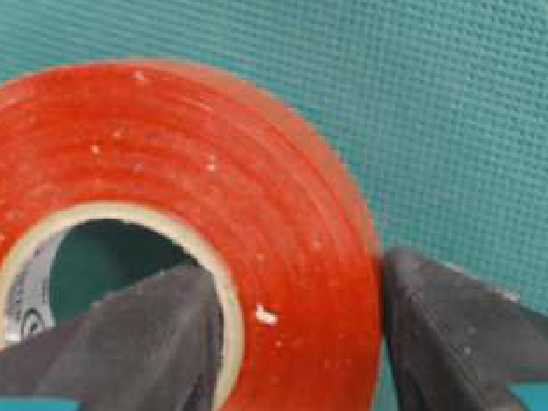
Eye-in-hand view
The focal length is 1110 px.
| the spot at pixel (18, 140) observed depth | 6 inches |
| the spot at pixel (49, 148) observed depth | 6 inches |
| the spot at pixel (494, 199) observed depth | 7 inches |
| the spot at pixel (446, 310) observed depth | 5 inches |
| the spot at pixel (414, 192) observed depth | 7 inches |
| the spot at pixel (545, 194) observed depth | 7 inches |
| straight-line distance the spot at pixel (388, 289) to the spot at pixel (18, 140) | 2 inches |
